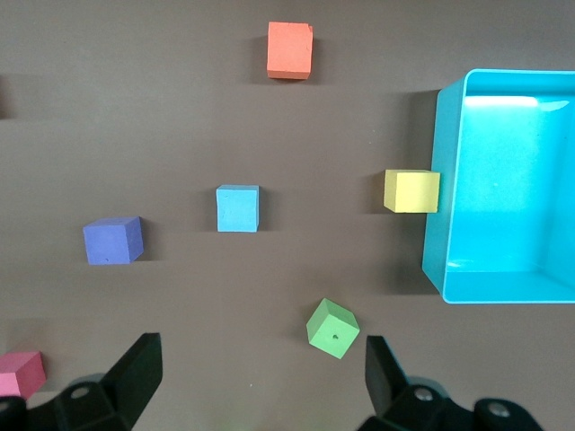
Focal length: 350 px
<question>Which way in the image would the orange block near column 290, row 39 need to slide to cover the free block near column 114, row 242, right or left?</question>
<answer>left</answer>
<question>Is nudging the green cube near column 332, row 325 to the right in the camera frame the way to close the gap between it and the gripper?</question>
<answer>no</answer>
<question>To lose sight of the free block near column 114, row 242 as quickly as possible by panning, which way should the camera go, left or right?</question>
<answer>right</answer>
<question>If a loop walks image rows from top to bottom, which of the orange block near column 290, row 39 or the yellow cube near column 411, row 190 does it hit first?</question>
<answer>the orange block</answer>
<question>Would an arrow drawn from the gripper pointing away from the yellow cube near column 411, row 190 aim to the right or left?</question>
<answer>left</answer>
